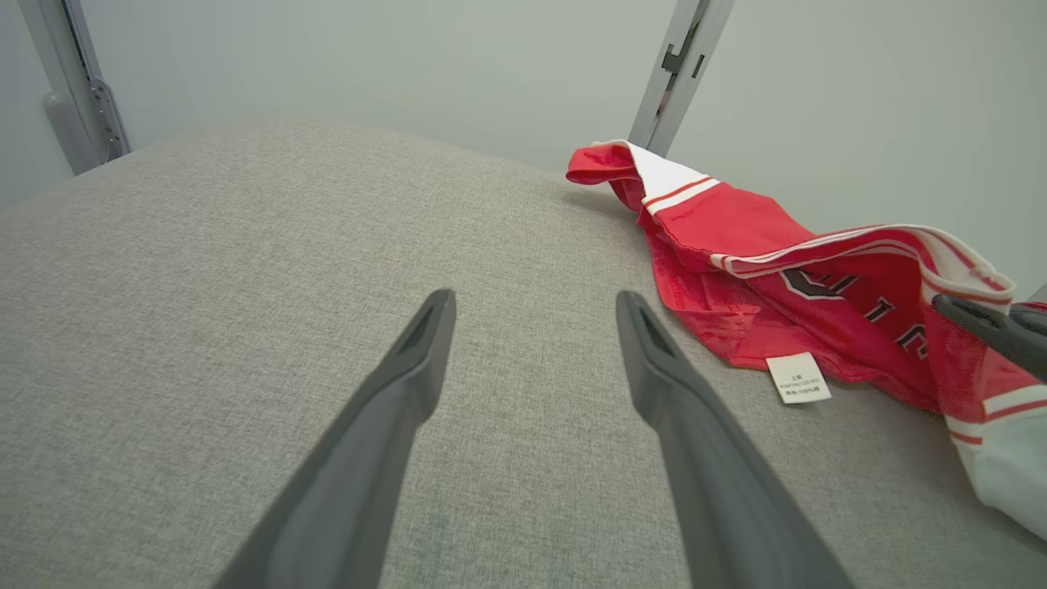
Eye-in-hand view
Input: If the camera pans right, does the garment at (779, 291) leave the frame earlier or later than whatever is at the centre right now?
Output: Later.
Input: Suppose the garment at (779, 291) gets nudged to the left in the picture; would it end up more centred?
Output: Yes.
